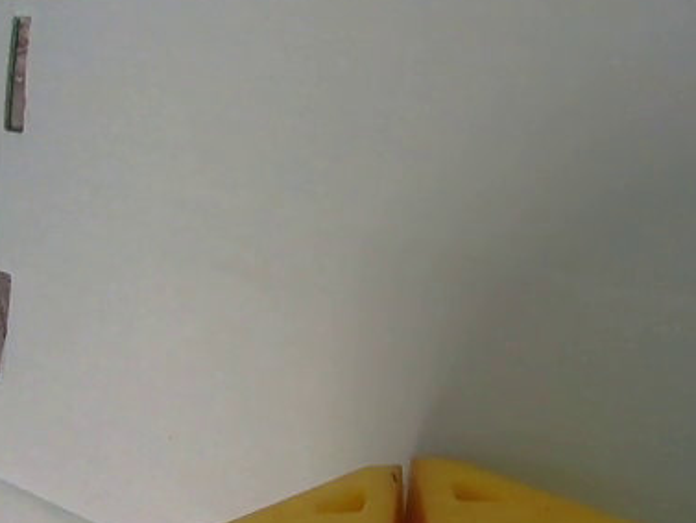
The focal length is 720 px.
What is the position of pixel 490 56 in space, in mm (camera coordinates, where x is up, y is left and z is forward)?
(25, -18, 87)

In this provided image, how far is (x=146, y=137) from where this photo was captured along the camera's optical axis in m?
0.115

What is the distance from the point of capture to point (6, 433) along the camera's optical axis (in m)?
0.136

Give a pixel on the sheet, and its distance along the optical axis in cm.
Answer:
(458, 150), 9.0 cm

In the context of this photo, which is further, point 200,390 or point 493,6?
point 200,390

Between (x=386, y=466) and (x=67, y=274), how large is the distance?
0.067 metres

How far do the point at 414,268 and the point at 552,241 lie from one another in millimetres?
19

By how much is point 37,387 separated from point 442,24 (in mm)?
93

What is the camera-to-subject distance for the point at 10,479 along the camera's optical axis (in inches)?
5.35

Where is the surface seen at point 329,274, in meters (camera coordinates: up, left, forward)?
(-0.002, 0.002, 0.101)

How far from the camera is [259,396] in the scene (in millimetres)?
108

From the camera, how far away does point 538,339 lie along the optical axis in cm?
8.7

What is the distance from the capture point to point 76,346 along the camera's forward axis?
0.413ft

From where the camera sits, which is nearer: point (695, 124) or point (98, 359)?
point (695, 124)

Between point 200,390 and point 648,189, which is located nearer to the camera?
point 648,189

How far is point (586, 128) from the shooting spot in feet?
0.269

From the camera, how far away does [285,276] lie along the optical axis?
0.342ft

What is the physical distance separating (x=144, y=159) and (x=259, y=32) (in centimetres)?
2.8
